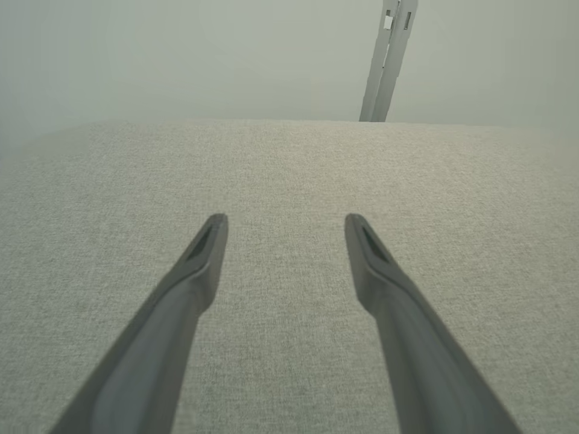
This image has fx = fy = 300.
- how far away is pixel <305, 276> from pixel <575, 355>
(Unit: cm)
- 17.7 centimetres.
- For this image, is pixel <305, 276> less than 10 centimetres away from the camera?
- No.
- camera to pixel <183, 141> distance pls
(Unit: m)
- 0.353 metres.
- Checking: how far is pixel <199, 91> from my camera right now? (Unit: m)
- 0.675 metres.
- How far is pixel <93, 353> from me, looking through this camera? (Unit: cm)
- 16.1 centimetres.
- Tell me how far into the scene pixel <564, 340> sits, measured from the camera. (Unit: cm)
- 19.4 centimetres.
